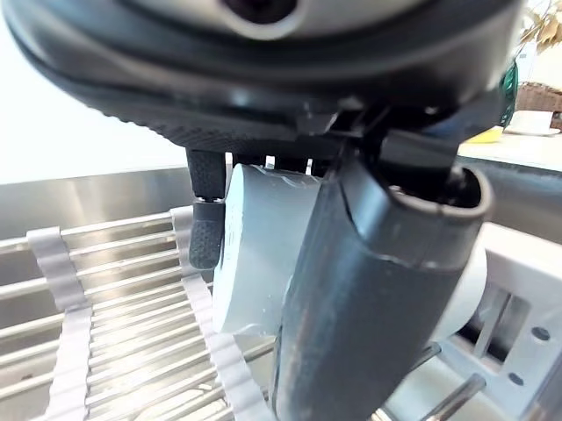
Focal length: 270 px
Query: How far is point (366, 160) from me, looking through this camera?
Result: That's 0.052 meters.
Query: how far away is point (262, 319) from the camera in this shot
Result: Close to 0.087 meters.
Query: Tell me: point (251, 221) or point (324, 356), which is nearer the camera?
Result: Point (324, 356) is the nearer one.
